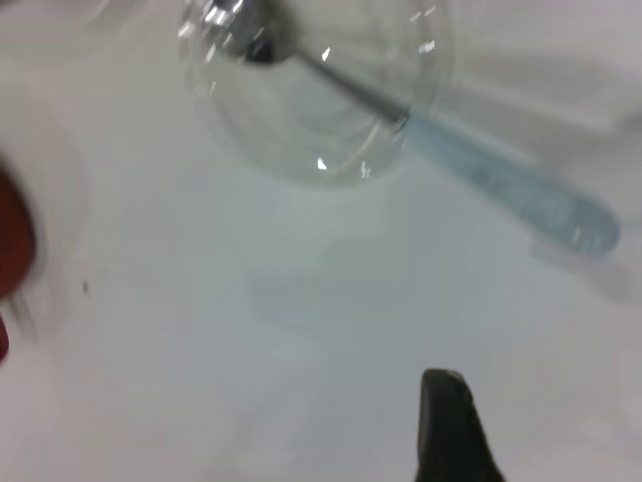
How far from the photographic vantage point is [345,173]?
0.218m

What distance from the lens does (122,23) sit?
0.238 metres

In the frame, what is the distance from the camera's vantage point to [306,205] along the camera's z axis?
0.232m

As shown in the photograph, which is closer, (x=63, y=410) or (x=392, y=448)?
(x=392, y=448)

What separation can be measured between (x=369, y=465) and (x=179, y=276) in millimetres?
120

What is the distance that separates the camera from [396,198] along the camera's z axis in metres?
0.212

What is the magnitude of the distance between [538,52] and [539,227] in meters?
0.053

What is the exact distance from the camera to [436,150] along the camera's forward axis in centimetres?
19.8

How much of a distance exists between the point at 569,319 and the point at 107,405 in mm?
258

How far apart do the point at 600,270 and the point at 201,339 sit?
0.179 metres

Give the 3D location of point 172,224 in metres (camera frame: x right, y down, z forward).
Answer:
(-0.064, -0.010, 0.270)

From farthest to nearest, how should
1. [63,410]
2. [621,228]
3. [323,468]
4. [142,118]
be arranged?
[63,410]
[323,468]
[142,118]
[621,228]

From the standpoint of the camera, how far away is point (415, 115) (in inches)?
7.75

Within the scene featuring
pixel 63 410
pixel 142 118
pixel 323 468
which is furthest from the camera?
pixel 63 410

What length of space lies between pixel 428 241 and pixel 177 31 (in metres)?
0.120

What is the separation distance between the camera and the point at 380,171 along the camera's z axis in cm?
21.1

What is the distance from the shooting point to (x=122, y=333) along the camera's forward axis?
318 mm

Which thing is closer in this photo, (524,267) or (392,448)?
(524,267)

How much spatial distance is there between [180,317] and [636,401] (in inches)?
7.60

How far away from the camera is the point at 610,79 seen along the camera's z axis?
0.544ft

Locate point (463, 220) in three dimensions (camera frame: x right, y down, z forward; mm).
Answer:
(49, -9, 204)

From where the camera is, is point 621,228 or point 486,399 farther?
point 486,399

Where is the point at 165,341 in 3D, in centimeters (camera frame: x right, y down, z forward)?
(-7.5, 4.7, 30.4)
